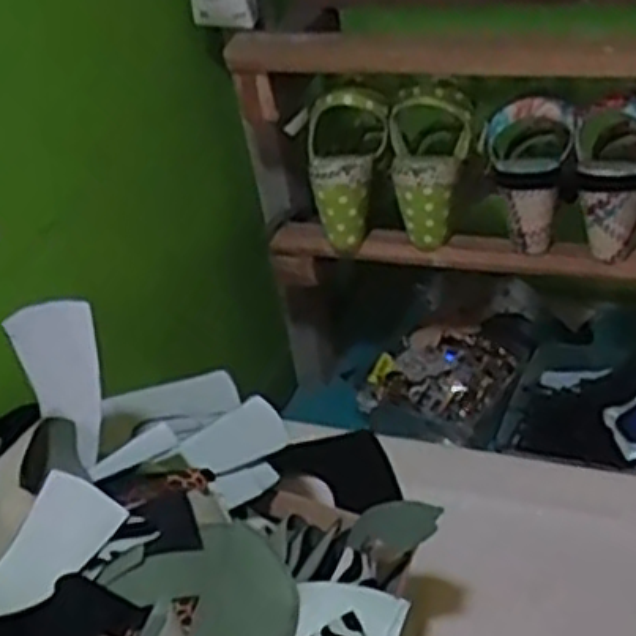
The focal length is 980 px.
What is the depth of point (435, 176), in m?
0.88
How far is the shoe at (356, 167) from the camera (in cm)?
94.0
